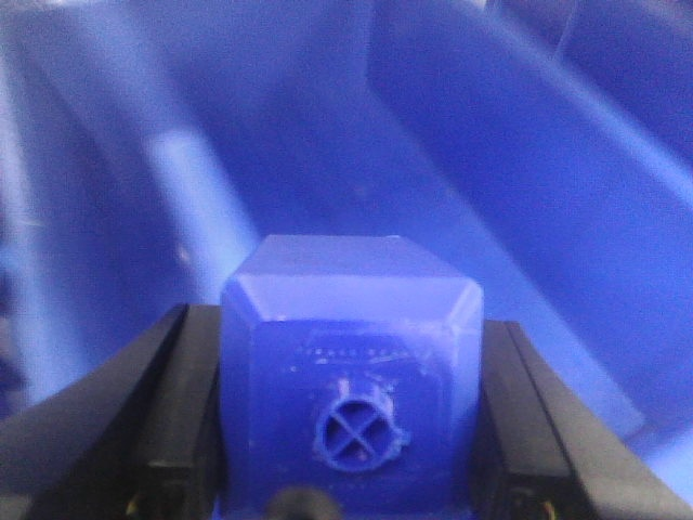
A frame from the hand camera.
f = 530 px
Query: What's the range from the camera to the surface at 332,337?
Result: That's 7.9 cm.
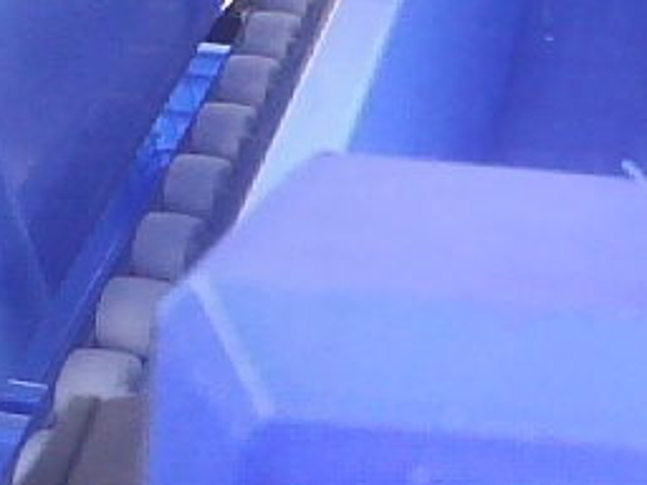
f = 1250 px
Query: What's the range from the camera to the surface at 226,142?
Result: That's 53.8 cm.
